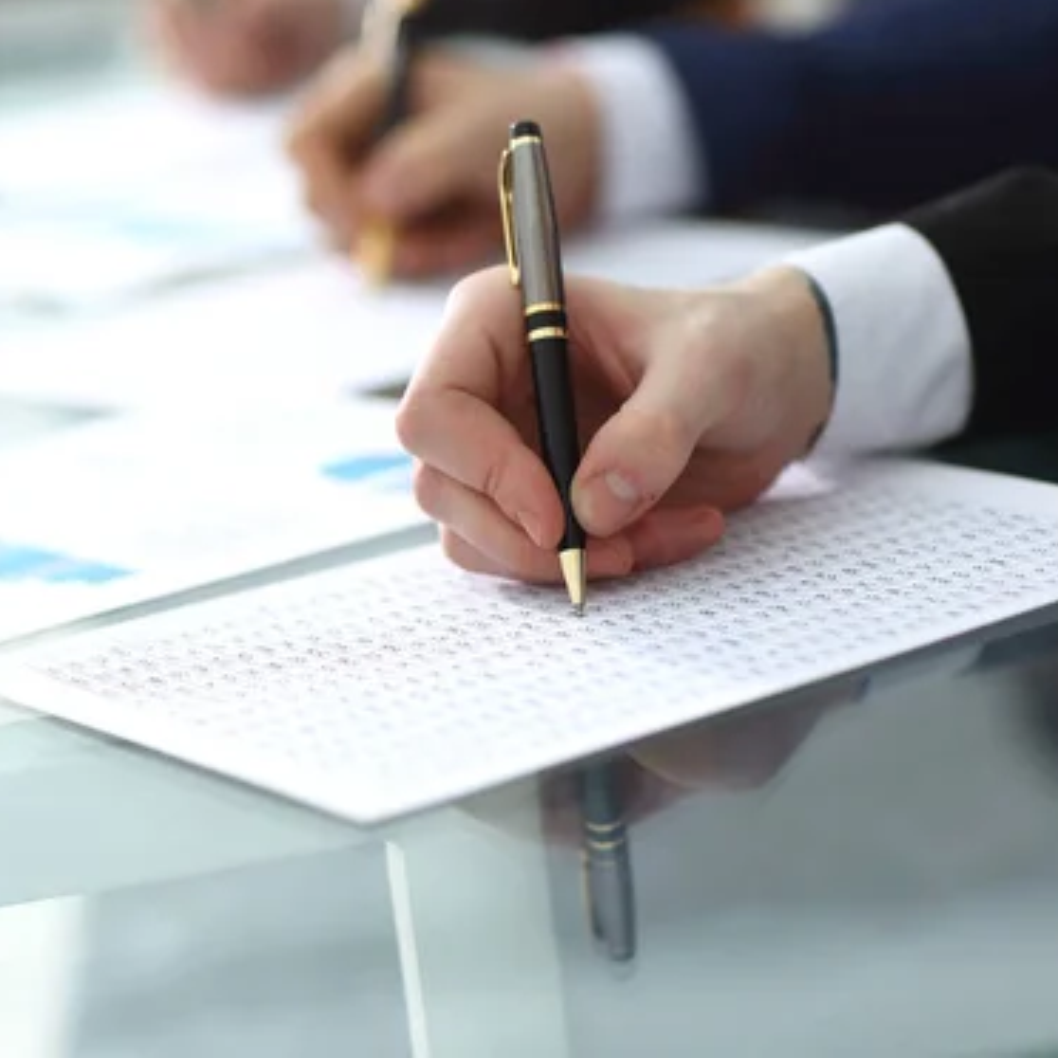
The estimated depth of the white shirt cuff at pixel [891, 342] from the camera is 111.6 centimeters.
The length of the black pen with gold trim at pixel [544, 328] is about 13.2 centimeters.
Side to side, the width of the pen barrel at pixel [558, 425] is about 1.0 centimeters.
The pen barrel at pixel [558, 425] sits 102.8 centimeters from the camera.
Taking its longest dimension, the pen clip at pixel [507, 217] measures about 3.7 centimeters.
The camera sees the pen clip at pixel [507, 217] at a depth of 105.9 centimeters.
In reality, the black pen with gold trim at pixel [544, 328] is 1.1 centimeters wide.
